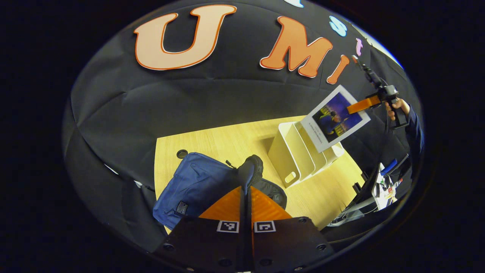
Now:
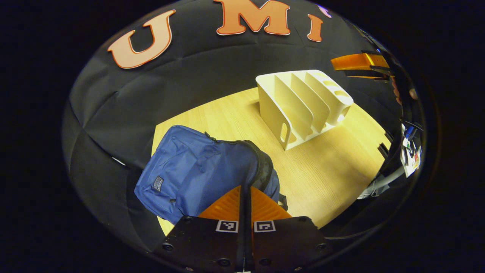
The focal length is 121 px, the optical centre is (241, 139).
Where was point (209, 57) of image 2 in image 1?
[238, 86]
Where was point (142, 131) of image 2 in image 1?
[142, 141]
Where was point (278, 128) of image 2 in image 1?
[285, 173]
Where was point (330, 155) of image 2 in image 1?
[317, 192]
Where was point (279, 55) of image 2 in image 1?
[295, 96]
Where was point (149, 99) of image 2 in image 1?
[159, 111]
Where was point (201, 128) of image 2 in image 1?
[210, 156]
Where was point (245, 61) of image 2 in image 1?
[266, 97]
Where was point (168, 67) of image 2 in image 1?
[193, 84]
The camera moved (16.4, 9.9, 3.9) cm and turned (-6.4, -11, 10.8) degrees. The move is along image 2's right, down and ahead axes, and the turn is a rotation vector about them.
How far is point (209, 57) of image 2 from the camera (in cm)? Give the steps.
Match in image 1: (238, 86)
Lens distortion: too large to triangulate
Depth ≈ 40.8 cm
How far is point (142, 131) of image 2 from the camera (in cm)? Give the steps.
Match in image 1: (142, 141)
Lens distortion: too large to triangulate
Depth ≈ 53.5 cm
